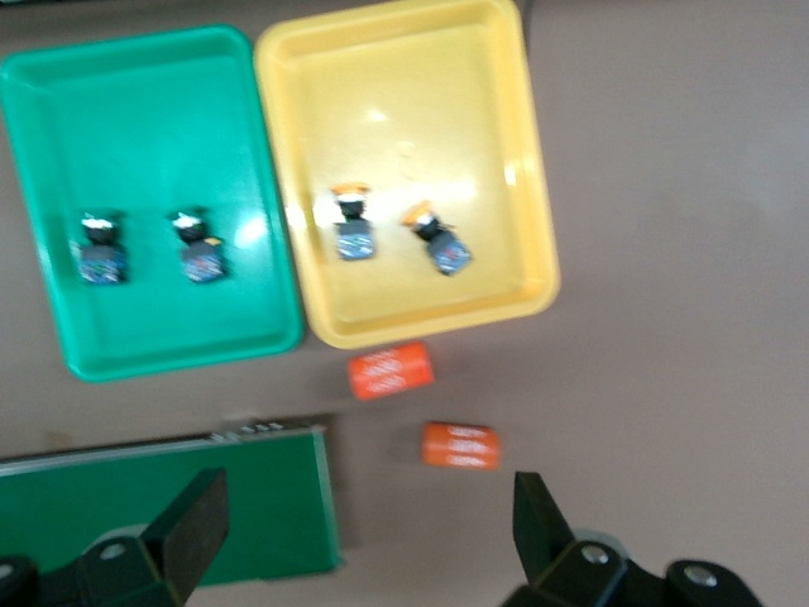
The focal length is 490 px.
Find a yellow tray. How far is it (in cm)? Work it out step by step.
Location: (417, 103)
Edge pixels: (282, 193), (538, 144)
Span in the image = √((538 - 282)² + (193 - 144)²) = 261 px
Actual span ≈ 27.0 cm
Depth = focal length × actual span / span in the image = 490 × 27.0 / 261 = 50.7 cm
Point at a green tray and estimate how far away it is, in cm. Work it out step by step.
Location: (153, 141)
Edge pixels: (119, 40), (181, 368)
Span in the image = √((181 - 119)² + (368 - 40)²) = 334 px
Actual span ≈ 33.5 cm
Depth = focal length × actual span / span in the image = 490 × 33.5 / 334 = 49.1 cm
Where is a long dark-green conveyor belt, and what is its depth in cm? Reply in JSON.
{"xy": [272, 506], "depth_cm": 49.4}
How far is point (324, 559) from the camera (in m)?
0.503
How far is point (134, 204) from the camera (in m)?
0.521
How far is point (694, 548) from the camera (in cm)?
58.8
